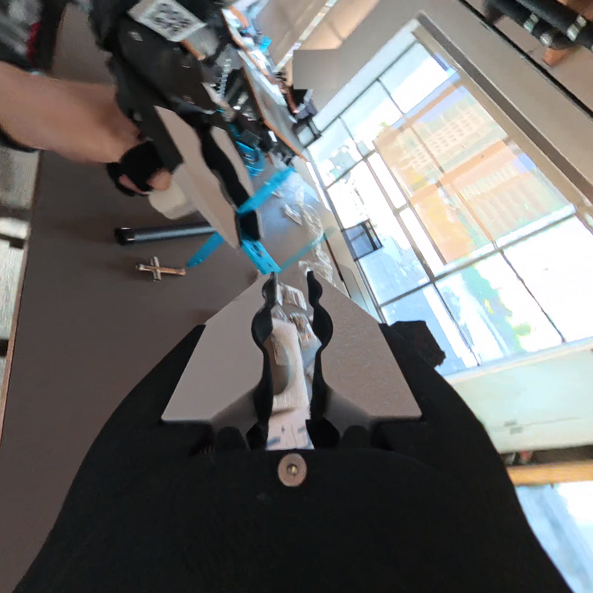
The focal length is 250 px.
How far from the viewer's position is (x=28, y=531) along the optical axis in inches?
5.18

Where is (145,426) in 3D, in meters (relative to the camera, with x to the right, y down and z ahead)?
(-0.037, 0.032, 0.062)

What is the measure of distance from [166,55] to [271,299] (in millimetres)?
207

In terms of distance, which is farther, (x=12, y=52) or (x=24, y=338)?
(x=12, y=52)

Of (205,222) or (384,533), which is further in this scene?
(205,222)

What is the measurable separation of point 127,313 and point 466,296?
371.3cm

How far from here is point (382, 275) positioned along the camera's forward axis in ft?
12.525

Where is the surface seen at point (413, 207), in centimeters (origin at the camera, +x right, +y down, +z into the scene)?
(169.9, -129.5, 361.6)

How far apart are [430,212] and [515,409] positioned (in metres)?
2.499

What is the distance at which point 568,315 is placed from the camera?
8.445 ft

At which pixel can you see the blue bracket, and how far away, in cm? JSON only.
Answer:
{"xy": [258, 253], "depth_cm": 21.0}

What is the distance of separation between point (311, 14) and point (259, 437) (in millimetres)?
7454

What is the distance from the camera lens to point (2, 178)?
3.878 feet

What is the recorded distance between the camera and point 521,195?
2.862m

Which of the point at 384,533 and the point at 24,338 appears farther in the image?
the point at 24,338

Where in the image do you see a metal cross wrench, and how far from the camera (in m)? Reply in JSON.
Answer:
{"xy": [159, 269], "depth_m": 0.256}

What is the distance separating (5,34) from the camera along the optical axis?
4.549 feet

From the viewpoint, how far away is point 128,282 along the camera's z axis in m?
0.233

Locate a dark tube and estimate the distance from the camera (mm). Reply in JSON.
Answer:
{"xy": [163, 232], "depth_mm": 274}

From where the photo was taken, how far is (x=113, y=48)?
0.162 meters
